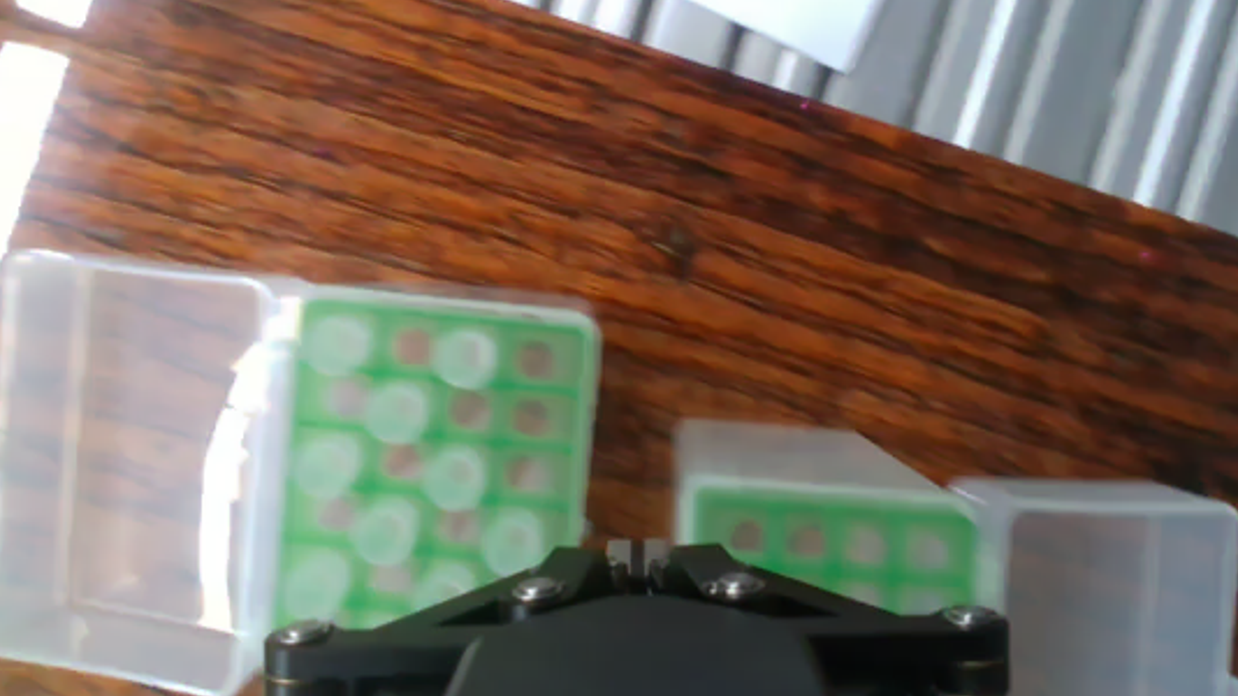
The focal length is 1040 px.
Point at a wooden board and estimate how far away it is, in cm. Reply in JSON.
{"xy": [335, 121], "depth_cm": 43.9}
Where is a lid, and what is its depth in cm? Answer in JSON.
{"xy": [133, 451], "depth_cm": 42.1}
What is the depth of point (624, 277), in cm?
43.9
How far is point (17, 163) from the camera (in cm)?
44.1
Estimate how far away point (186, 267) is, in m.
0.436
